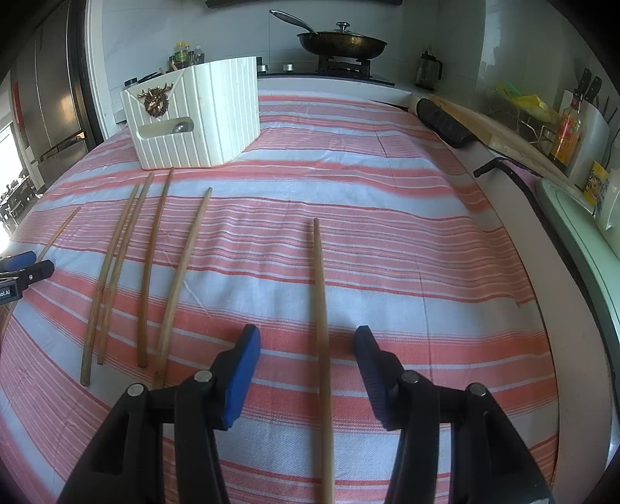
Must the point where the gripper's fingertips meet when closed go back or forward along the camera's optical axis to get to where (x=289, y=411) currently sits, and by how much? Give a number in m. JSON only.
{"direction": "back", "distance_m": 0.030}

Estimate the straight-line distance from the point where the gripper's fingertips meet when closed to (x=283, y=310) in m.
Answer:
0.019

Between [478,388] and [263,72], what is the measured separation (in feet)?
2.827

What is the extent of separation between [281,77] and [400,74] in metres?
0.709

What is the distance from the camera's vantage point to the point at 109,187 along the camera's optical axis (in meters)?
0.236

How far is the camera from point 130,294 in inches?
5.31

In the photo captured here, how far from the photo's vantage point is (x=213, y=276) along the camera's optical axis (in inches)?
5.82

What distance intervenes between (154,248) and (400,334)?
0.187 metres

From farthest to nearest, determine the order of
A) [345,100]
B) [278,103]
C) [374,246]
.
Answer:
[345,100] > [278,103] > [374,246]

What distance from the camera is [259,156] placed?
0.835ft

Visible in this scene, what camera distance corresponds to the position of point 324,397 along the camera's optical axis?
103mm

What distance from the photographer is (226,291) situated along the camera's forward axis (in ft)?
0.462

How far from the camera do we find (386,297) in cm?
13.9

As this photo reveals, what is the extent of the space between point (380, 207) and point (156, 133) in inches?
10.60

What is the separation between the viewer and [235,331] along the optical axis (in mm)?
125

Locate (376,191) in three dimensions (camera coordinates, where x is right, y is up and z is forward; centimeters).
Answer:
(6.6, 7.1, 20.8)

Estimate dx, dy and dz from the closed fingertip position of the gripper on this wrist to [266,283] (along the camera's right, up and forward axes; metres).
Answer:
(-0.025, 0.027, 0.016)

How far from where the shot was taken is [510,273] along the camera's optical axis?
0.140 meters

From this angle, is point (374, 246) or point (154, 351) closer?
point (154, 351)

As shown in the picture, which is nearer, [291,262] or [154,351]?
[154,351]

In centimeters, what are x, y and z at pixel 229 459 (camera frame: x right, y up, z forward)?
(-3.6, -9.0, 8.0)

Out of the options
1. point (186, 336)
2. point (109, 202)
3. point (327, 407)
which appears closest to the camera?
point (327, 407)

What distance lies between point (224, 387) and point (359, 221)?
15.4cm

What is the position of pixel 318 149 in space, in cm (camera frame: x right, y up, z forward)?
(1.5, 14.6, 26.7)

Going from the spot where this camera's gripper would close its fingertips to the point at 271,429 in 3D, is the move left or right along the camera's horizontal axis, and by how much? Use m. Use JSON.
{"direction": "left", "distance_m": 0.017}

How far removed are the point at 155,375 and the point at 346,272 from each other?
133 mm

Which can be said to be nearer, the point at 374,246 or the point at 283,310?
the point at 283,310
